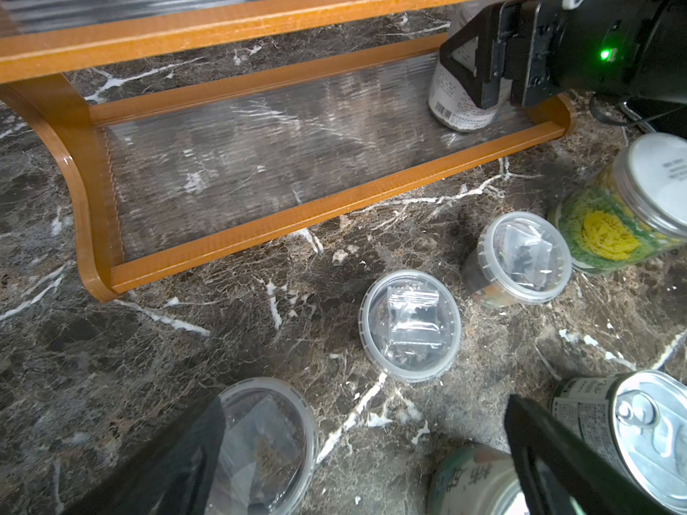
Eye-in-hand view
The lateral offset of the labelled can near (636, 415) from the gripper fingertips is 17.7 centimeters to the right.
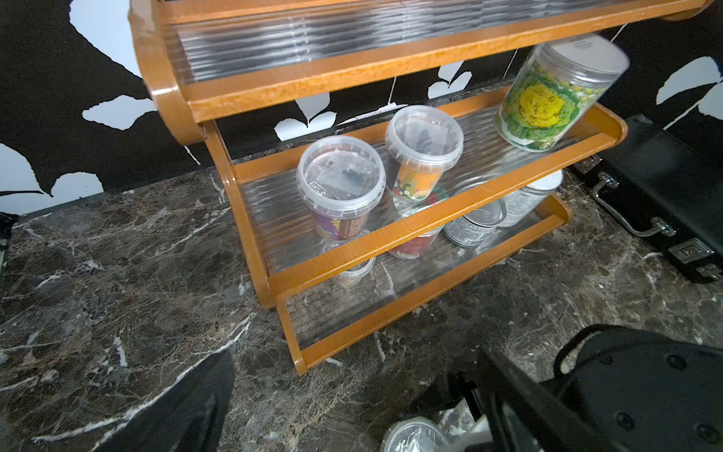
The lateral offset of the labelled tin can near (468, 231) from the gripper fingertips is 16.6 centimeters to the right.
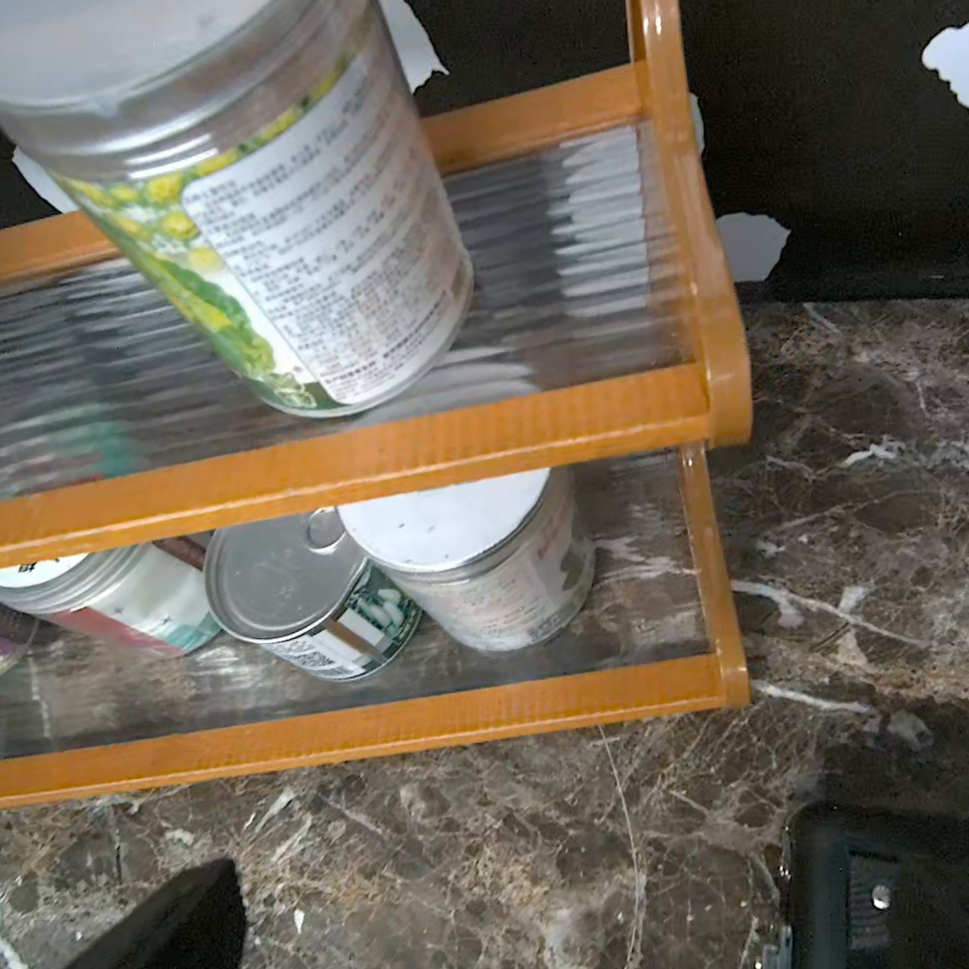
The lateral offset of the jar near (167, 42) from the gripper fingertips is 7.3 centimeters to the left.
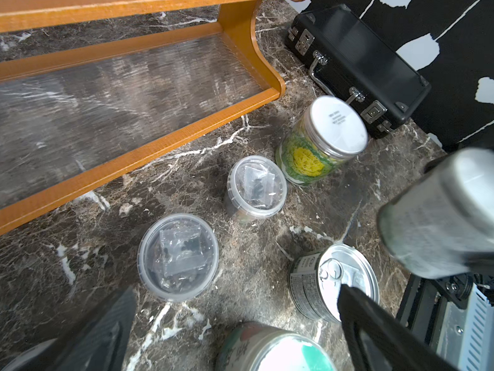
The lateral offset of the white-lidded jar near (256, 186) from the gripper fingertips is 2.2 centimeters to the right.
